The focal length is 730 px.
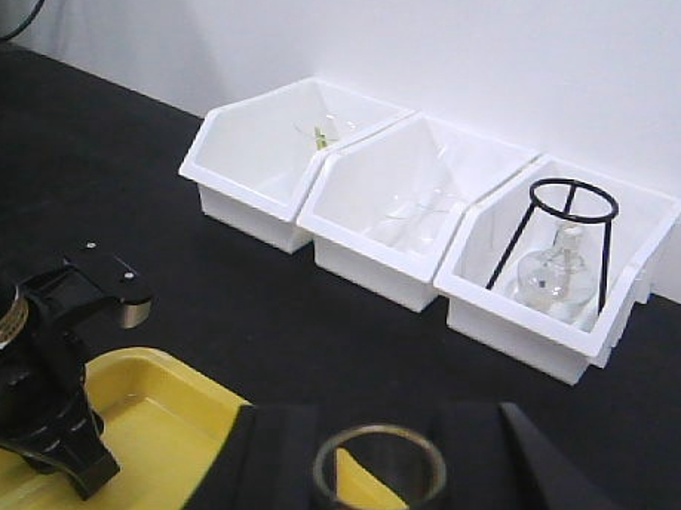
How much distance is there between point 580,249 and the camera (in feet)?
2.226

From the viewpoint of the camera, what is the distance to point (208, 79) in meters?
1.041

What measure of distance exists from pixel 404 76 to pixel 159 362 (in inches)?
18.29

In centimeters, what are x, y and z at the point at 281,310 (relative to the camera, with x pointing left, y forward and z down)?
(5.6, 69.1, 5.2)

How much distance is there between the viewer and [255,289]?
718mm

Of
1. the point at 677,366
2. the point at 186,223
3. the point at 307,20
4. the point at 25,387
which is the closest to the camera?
the point at 25,387

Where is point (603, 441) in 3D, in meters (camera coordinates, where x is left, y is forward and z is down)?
(-0.210, 0.580, 0.149)

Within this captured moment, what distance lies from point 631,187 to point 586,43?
0.152m

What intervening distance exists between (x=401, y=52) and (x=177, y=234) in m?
0.329

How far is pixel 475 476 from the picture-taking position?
0.322 ft

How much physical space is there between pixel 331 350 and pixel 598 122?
1.201ft

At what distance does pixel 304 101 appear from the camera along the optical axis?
91.2cm

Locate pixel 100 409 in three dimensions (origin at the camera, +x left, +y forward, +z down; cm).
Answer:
(17.8, 55.6, 11.6)

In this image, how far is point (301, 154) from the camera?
3.067ft

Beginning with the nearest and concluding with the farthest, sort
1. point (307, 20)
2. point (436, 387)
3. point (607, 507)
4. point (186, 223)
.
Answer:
point (607, 507) → point (436, 387) → point (186, 223) → point (307, 20)

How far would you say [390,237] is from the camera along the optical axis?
81.6cm

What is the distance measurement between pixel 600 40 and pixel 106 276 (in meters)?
0.525

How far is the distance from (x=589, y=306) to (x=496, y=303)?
0.116 m

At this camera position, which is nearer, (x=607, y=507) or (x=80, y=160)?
(x=607, y=507)

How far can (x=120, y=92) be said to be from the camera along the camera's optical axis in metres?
1.127

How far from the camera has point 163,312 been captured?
675mm

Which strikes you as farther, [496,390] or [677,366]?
[677,366]

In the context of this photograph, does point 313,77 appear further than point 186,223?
Yes
